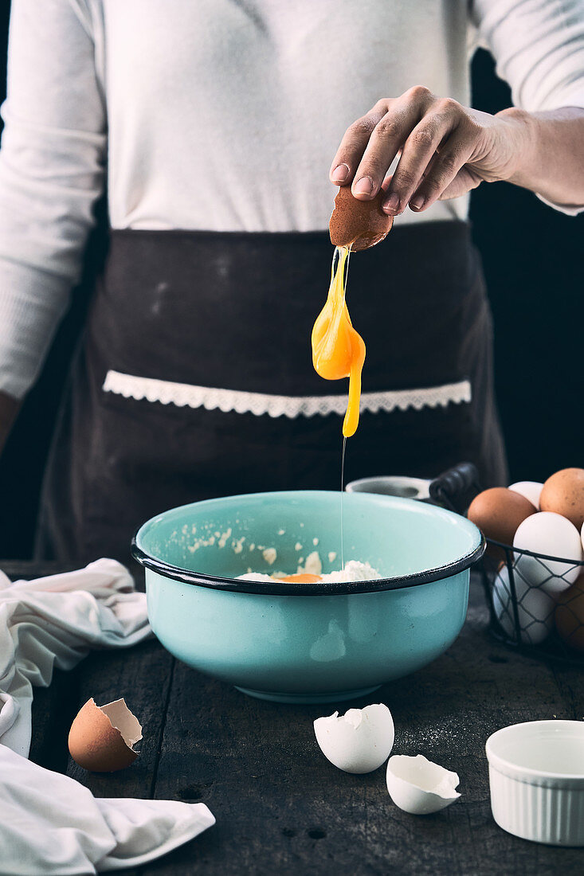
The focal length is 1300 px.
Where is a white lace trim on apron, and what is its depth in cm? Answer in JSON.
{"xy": [280, 402], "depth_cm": 111.2}
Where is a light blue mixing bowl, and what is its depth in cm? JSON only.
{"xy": [306, 614], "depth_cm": 74.0}
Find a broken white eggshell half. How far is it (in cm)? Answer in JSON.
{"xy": [357, 737], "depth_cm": 70.8}
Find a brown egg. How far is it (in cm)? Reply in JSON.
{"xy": [104, 737], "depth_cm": 70.9}
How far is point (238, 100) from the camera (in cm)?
107.8
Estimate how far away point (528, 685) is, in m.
0.813
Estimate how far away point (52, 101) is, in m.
1.136
